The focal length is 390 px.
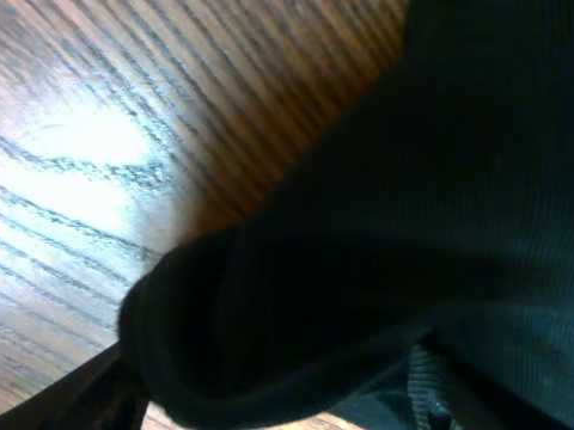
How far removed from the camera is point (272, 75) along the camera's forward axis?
0.067 meters

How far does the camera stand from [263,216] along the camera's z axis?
0.078 metres

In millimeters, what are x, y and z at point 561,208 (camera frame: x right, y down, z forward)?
(51, -1, 72)

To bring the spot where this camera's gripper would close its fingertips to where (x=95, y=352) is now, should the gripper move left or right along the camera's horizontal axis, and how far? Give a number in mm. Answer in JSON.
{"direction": "left", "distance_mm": 50}

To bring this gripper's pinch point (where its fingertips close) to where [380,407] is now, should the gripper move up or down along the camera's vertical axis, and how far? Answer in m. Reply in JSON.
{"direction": "down", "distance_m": 0.018}

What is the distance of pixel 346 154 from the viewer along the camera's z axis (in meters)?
0.072

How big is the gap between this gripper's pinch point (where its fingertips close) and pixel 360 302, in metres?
0.024

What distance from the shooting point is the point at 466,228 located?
0.075 m

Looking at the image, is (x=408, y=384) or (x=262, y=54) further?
(x=408, y=384)

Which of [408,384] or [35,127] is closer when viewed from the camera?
[35,127]

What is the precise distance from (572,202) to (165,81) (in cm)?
7.7

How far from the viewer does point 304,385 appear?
0.297 feet

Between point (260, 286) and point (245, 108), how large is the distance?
0.037m

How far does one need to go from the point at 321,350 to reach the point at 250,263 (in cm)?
2.8

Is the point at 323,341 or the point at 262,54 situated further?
the point at 323,341

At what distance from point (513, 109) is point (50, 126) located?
3.31 inches

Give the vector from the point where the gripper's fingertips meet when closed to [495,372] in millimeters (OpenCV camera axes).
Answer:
(54, 5, 2)

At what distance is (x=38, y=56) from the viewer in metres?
0.068

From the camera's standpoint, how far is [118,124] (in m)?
0.073

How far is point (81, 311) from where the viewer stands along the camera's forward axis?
3.75 inches

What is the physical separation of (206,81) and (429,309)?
0.067m

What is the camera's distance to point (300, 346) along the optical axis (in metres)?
0.090

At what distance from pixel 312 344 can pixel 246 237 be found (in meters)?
0.031

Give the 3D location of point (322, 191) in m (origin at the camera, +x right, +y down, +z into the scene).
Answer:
(0.007, -0.004, 0.075)

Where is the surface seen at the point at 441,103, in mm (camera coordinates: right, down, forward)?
(26, -19, 66)
